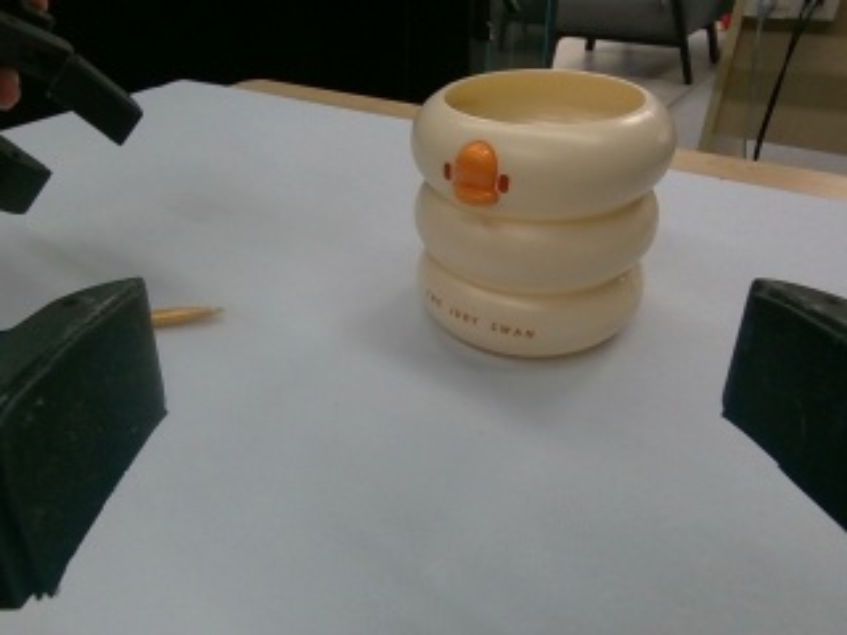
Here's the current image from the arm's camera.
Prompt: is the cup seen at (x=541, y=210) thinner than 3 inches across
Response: No

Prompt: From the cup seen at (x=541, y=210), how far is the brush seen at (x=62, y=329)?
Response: I'd say 6.5 inches.

